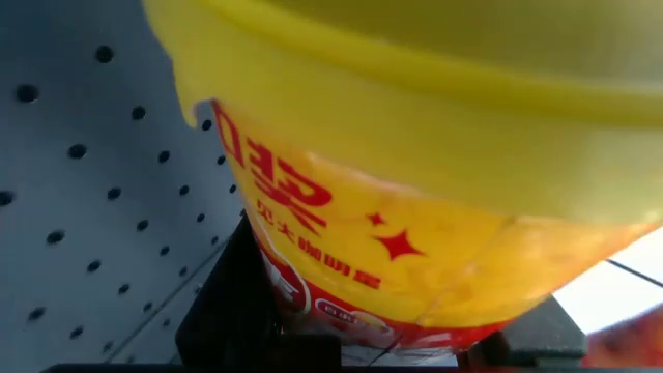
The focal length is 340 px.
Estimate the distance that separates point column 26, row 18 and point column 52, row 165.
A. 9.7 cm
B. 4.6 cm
B.
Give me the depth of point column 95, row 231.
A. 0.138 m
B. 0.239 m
A.
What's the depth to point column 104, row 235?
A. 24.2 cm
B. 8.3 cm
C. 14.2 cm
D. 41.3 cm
C.
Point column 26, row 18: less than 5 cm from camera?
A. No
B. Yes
A.
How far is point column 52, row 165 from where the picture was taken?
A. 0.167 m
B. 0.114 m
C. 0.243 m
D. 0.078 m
B.
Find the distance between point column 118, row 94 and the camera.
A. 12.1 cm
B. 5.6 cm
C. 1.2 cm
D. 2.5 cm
A.
